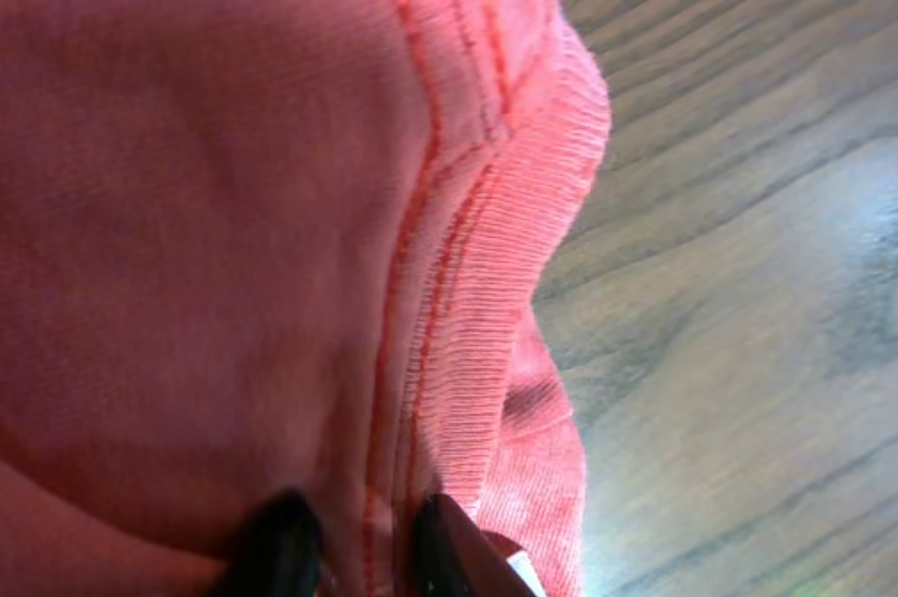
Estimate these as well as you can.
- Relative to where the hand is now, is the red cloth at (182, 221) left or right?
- left
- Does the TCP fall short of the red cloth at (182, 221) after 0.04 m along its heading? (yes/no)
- no
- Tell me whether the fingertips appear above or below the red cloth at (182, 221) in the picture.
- below
